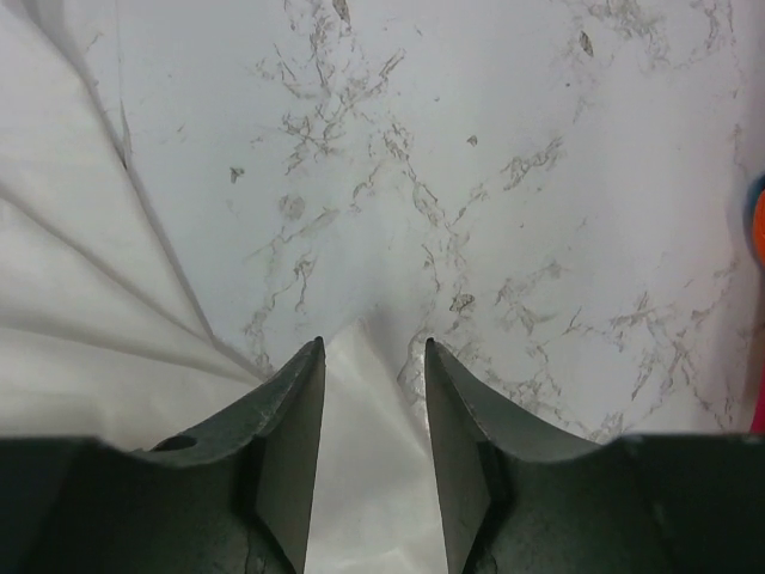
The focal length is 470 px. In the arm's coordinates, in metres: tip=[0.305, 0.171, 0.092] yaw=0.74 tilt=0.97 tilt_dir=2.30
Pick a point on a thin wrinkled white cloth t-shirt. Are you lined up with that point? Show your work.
Thin wrinkled white cloth t-shirt: pixel (110, 355)
Going straight down, the gripper lands at: (373, 347)
Error right in the picture ≈ -0.124 m
Error up in the picture ≈ -0.004 m
Picture right, in the arm's axes = (cos(yaw), sin(yaw)) = (cos(0.74), sin(0.74)) = (0.738, 0.674)
Picture up, in the arm's axes = (-sin(yaw), cos(yaw)) = (-0.674, 0.738)
Move = error right * picture right + error up * picture up = -0.124 * (0.738, 0.674) + (-0.004) * (-0.674, 0.738) = (-0.089, -0.087) m
Goal = tip + move = (0.305, 0.171) + (-0.089, -0.087) = (0.216, 0.084) m
Distance to move = sqrt((-0.089)^2 + (-0.087)^2) = 0.124 m
Lined up (within 0.02 m)? 0.124 >= 0.02, so no
